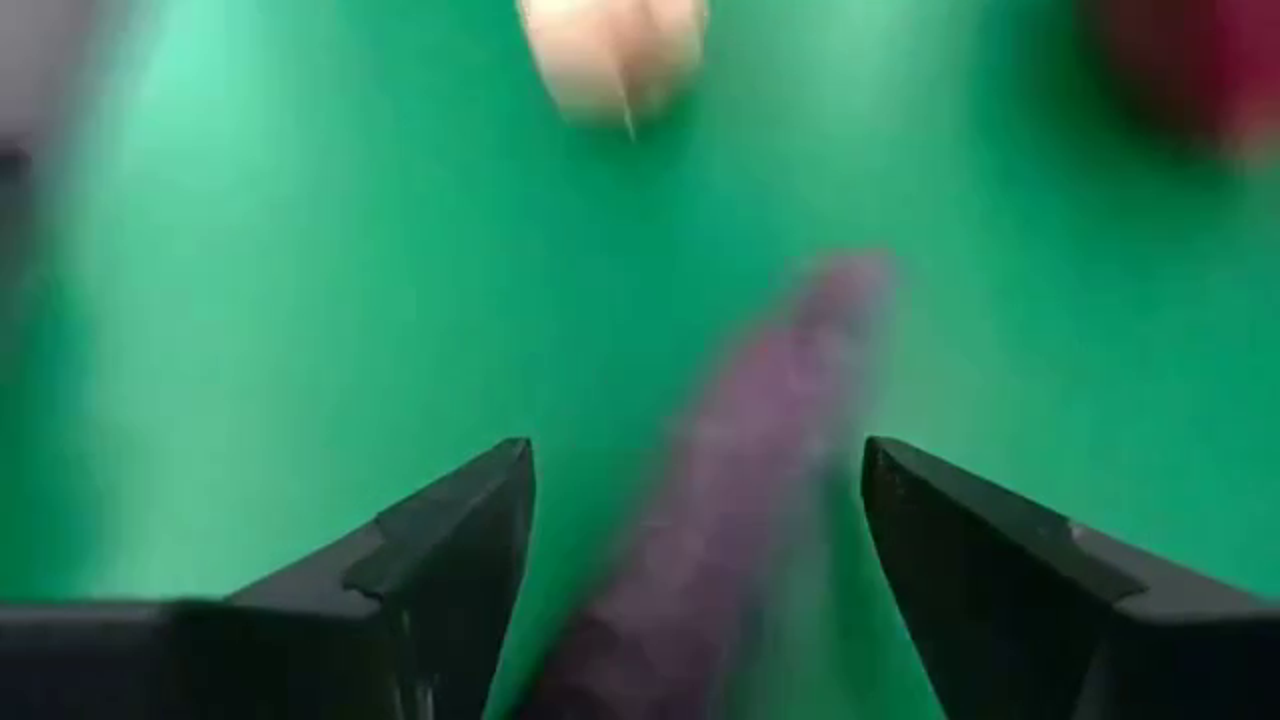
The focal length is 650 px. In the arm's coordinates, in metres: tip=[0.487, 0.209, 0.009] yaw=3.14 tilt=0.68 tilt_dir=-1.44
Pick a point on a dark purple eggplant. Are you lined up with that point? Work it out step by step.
Dark purple eggplant: pixel (731, 499)
Going straight down, the gripper lands at: (700, 480)
Error right in the image ≈ 0.006 m
Error up in the image ≈ -0.004 m
Image right, in the arm's axes = (cos(yaw), sin(yaw)) = (cos(3.14), sin(3.14)) = (-1.000, 0.002)
Image up, in the arm's axes = (-sin(yaw), cos(yaw)) = (-0.002, -1.000)
Move = error right × image right + error up × image up = 0.006 × (-1.000, 0.002) + (-0.004) × (-0.002, -1.000) = (-0.006, 0.004) m
Target = tip + move = (0.487, 0.209) + (-0.006, 0.004) = (0.481, 0.213) m
Length of the move = √((-0.006)² + 0.004²) = 0.007 m
Lined up (within 0.02 m)? 0.007 < 0.02, so yes
